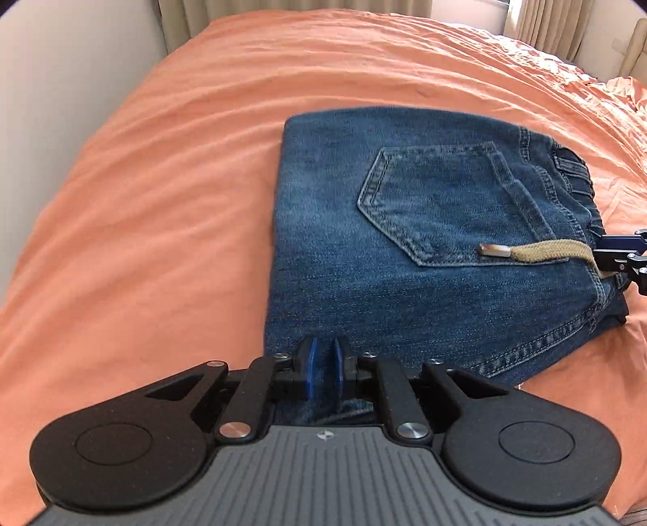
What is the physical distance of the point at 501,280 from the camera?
0.503 ft

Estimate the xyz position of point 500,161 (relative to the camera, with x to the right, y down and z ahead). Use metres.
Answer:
(0.151, -0.093, 0.215)

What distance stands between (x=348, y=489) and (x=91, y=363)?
0.201 meters

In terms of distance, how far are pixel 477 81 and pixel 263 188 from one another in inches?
16.94

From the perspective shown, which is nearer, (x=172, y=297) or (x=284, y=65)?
(x=172, y=297)

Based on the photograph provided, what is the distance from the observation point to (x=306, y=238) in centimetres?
18.1

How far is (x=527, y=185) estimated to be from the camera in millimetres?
199

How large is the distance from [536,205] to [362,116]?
0.172 meters

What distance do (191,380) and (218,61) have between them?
1.749 ft

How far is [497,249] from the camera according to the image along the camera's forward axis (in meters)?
0.162

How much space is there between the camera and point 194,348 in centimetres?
16.7

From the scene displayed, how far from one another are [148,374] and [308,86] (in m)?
0.353

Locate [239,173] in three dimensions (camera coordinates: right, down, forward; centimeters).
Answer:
(-7.2, -8.3, 24.5)

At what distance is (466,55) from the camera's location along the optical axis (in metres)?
0.490

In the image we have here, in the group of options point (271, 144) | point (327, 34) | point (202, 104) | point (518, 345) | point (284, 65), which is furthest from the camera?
point (327, 34)

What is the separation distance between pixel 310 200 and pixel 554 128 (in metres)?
0.444

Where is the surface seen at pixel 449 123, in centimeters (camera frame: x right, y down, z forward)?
(11.9, -13.8, 24.4)

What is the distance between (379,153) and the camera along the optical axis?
0.225 meters

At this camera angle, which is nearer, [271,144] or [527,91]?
[271,144]

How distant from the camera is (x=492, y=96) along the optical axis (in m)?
0.376

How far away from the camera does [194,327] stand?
0.571 ft

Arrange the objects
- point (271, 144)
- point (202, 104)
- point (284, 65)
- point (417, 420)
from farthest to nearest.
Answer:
1. point (284, 65)
2. point (202, 104)
3. point (271, 144)
4. point (417, 420)

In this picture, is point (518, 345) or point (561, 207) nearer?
point (518, 345)
